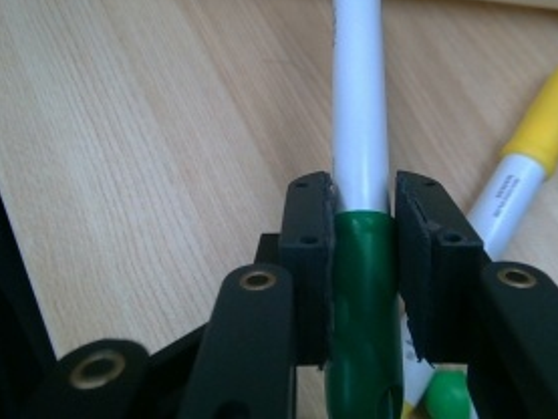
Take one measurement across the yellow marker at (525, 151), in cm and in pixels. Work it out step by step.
Real size ~ 1.6 cm
Endpoints: (508, 141), (554, 169)
Size in the image = sqrt((554 - 508)**2 + (169 - 141)**2) = 54 px
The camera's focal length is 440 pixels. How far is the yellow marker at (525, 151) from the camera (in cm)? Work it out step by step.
Depth = focal length * real size / size in the image = 440 * 1.6 / 54 = 13.0 cm
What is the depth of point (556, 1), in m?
0.161
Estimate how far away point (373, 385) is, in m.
0.083
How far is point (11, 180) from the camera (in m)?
0.146
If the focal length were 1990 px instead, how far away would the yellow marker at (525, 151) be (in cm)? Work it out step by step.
Depth = focal length * real size / size in the image = 1990 * 1.6 / 54 = 59.0 cm
